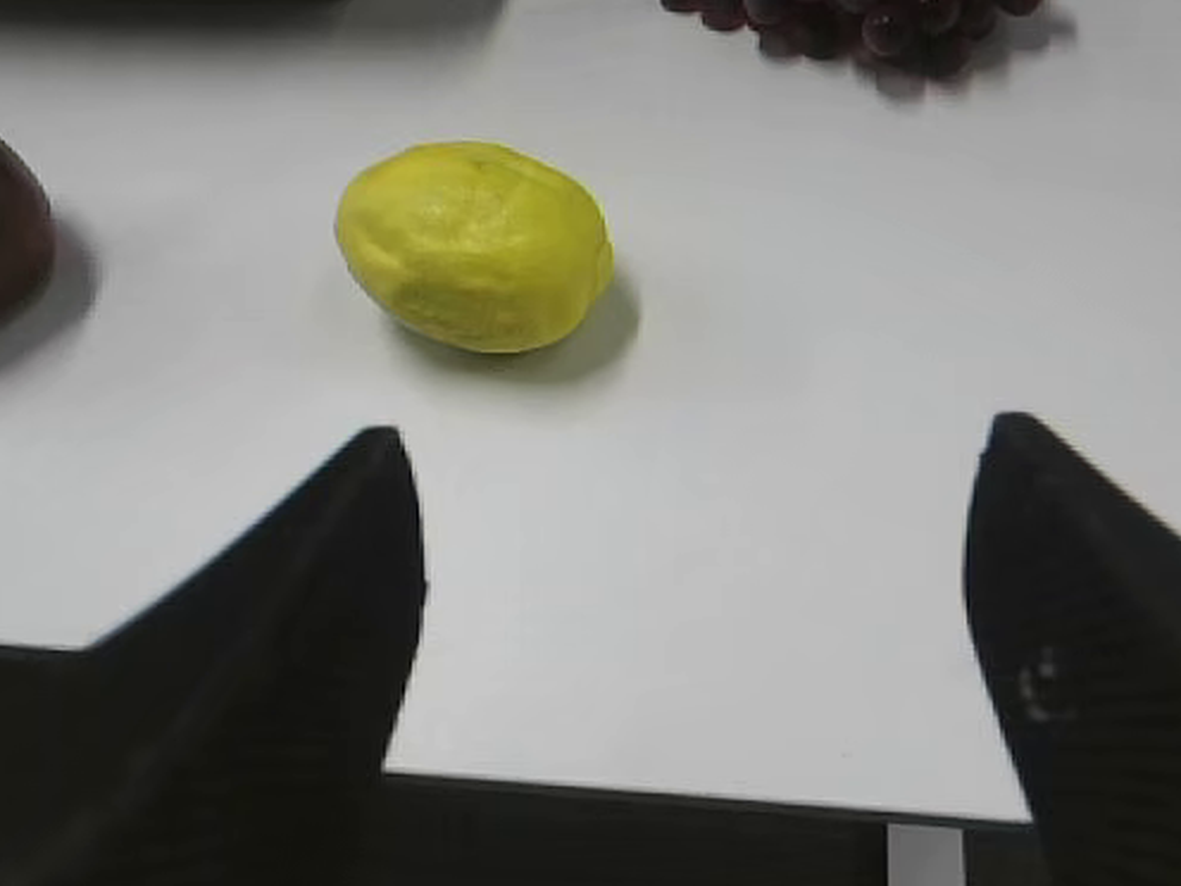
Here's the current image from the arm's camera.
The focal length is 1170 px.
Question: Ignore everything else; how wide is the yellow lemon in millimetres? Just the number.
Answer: 88

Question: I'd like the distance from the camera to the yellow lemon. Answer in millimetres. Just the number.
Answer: 364

